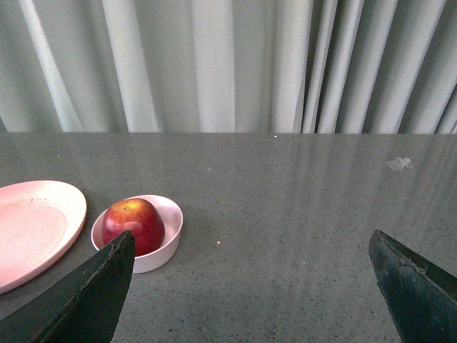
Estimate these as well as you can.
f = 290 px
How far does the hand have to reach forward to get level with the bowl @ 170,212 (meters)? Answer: It's 0.264 meters.
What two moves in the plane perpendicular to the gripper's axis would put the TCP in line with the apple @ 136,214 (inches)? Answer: Move the gripper 4.9 inches left and 6.0 inches down.
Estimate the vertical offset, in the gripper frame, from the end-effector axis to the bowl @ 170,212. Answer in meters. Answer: The gripper's vertical error to the bowl @ 170,212, expressed in its own frame, is 0.192 meters down.
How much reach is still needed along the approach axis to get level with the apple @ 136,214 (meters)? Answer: Around 0.207 meters forward.
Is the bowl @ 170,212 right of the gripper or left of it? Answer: The bowl @ 170,212? left.
